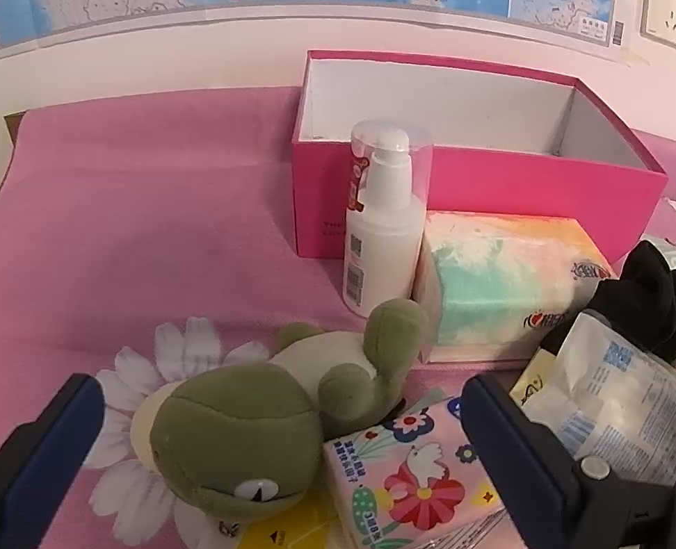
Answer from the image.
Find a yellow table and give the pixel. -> I don't see the yellow table anywhere in the frame.
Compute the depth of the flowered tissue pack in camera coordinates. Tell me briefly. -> Roughly 5.5 inches from the viewpoint.
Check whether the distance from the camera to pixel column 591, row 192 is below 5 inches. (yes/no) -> No
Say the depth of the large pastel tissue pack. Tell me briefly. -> Around 8.3 inches.
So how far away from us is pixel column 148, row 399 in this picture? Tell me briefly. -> Roughly 8.3 inches from the viewpoint.
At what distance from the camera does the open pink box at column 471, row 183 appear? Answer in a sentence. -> The camera is 10.1 inches from the open pink box at column 471, row 183.
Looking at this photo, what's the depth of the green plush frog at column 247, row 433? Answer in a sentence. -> It's roughly 5.4 inches from the lens.
